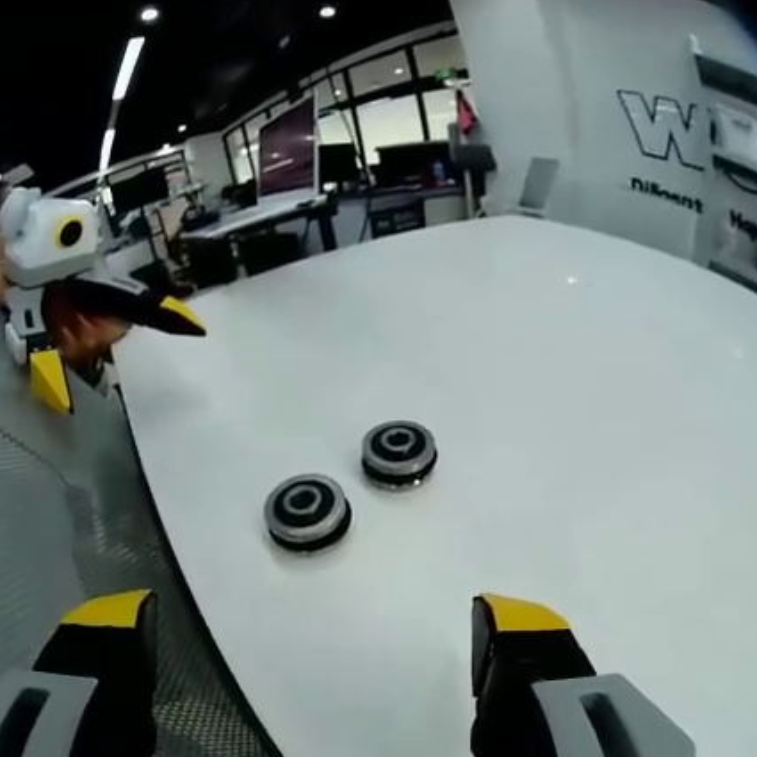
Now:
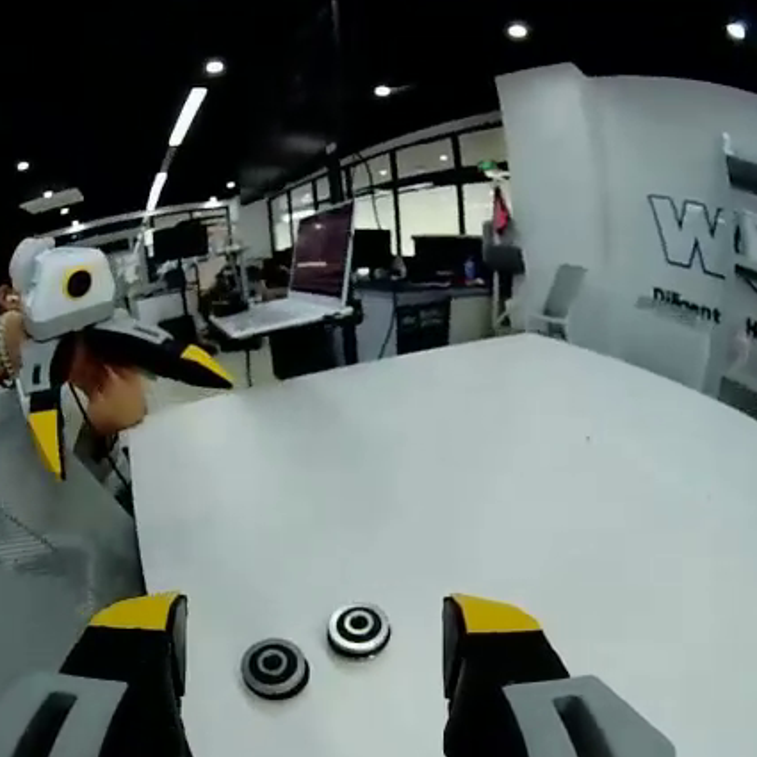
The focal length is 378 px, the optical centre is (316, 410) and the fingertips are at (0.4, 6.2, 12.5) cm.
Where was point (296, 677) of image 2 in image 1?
[333, 517]
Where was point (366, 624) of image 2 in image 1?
[407, 441]
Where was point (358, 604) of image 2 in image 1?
[395, 424]
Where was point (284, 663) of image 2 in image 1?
[317, 499]
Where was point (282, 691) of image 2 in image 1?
[316, 538]
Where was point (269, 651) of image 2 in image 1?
[298, 488]
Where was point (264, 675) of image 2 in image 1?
[294, 518]
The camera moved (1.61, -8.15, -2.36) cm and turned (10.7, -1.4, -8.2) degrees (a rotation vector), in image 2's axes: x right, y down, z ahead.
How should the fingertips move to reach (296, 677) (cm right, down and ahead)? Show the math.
In image 1: (333, 517)
Lens distortion: too large to triangulate
Depth ~ 19.4 cm
Right of the camera ~ -1.3 cm
Down from the camera ~ 16.8 cm
Offset = (right, down, depth) - fingertips = (-1.3, 16.8, 19.4) - (0.4, 6.2, 12.5) = (-1.7, 10.6, 6.9) cm
Would closing now pinch that exact spot? no
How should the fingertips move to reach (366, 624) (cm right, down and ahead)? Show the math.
In image 1: (407, 441)
Lens distortion: too large to triangulate
Depth ~ 22.6 cm
Right of the camera ~ 3.4 cm
Down from the camera ~ 14.5 cm
Offset = (right, down, depth) - fingertips = (3.4, 14.5, 22.6) - (0.4, 6.2, 12.5) = (3.0, 8.3, 10.1) cm
Would closing now pinch that exact spot? no
